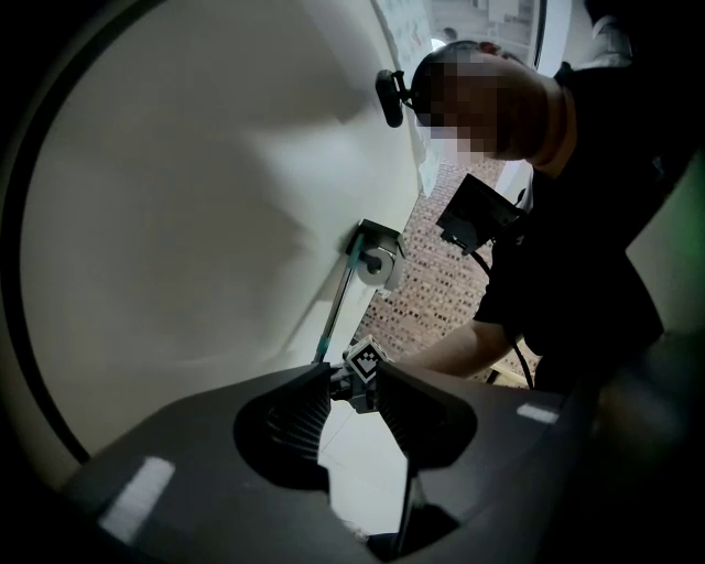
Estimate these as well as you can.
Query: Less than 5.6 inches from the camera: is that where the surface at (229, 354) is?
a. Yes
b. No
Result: b.
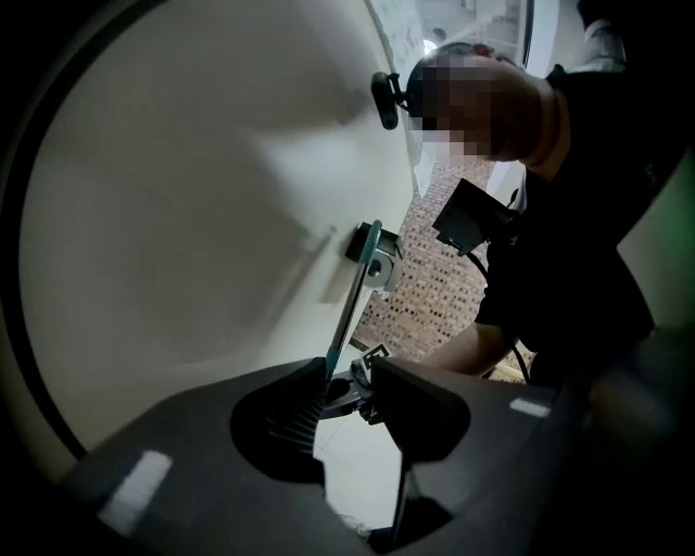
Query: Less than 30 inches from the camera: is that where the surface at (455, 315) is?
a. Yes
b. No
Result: b.
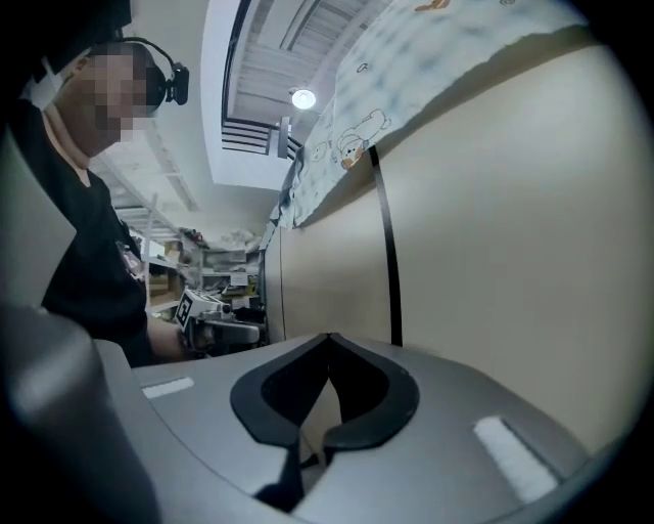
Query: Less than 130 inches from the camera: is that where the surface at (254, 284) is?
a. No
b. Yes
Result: b.
